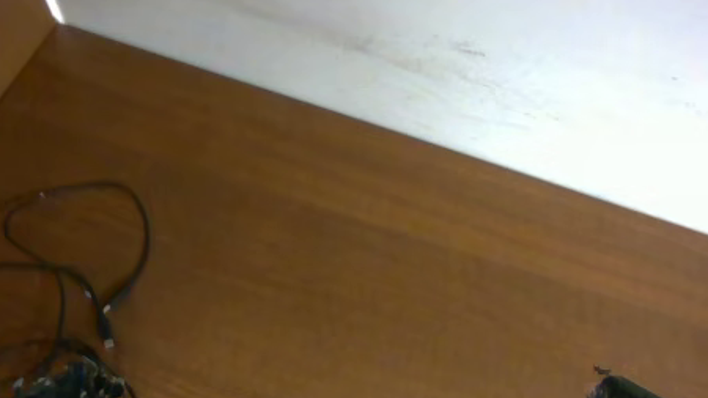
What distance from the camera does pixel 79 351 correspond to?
510mm

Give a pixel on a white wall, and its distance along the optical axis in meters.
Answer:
(485,43), 0.564 meters

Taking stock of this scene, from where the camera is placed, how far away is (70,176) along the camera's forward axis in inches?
23.45

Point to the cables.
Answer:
(41, 296)

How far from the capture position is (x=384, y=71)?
2.081 feet

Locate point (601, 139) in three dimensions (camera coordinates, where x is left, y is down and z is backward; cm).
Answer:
(-31.1, -7.5, -64.0)

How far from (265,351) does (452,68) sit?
38.6 centimetres

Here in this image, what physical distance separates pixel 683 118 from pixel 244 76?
1.794 ft

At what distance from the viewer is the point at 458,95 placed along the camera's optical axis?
0.64 meters

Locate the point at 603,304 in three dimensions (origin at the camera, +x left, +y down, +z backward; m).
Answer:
(-0.325, 0.138, -0.656)

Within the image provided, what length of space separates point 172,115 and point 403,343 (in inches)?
16.04

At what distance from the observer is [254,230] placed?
610 mm

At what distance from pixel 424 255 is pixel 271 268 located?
189 mm

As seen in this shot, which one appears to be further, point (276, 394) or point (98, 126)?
point (98, 126)

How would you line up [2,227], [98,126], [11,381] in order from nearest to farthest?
1. [11,381]
2. [2,227]
3. [98,126]

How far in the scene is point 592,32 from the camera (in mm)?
519

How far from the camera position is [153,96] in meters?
0.67

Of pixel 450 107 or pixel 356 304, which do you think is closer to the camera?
pixel 356 304

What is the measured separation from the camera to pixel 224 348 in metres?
0.54
